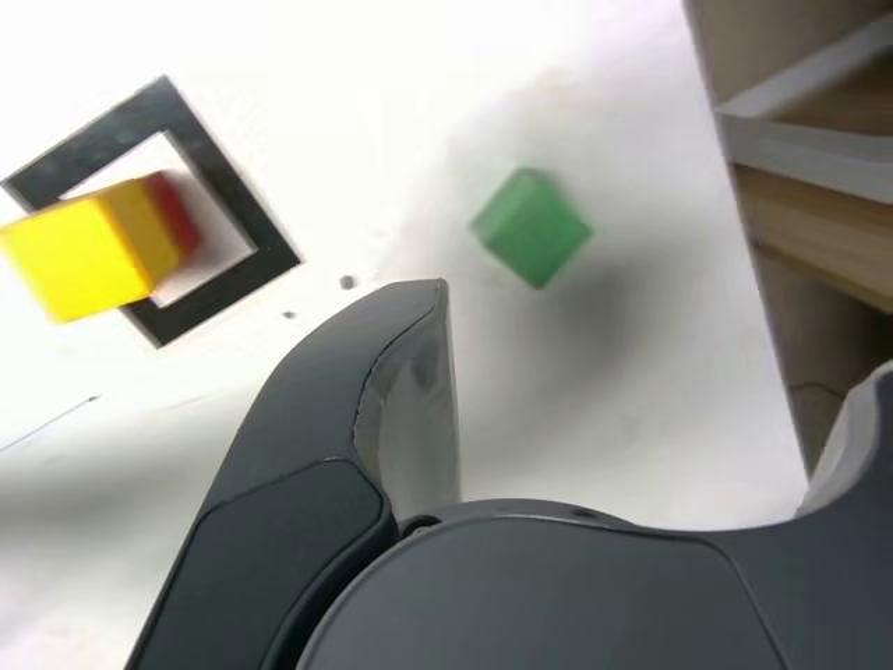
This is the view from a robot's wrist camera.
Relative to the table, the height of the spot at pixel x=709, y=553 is 9.9 inches.
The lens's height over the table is 11.4 inches.
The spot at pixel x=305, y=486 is 9.1 inches above the table.
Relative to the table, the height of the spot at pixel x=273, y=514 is 9.2 inches.
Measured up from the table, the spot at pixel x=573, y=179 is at 0.0 inches.
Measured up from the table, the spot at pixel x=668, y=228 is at 0.0 inches.
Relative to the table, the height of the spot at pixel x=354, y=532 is 9.4 inches.
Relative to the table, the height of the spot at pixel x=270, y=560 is 9.5 inches.
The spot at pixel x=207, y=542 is 9.3 inches above the table.
